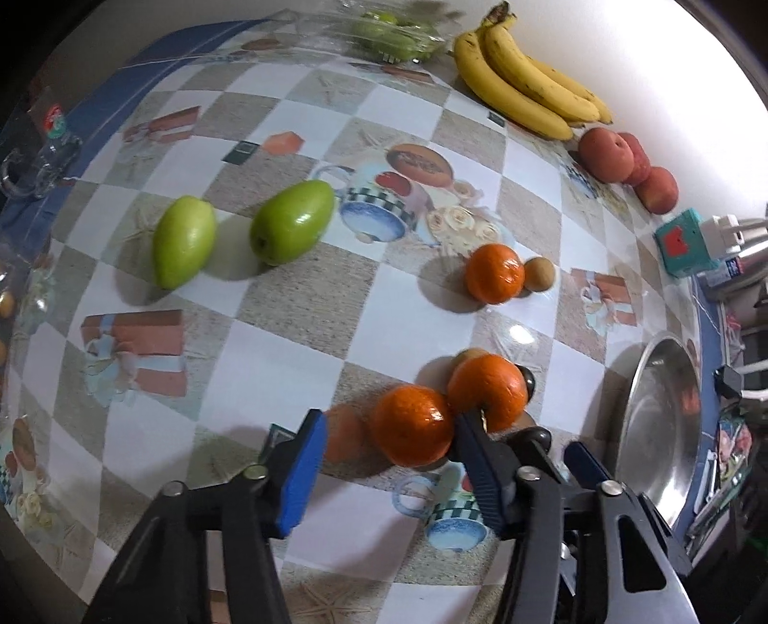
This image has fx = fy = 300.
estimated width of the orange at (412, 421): 39 millimeters.
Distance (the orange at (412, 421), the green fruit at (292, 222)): 108 millimeters.
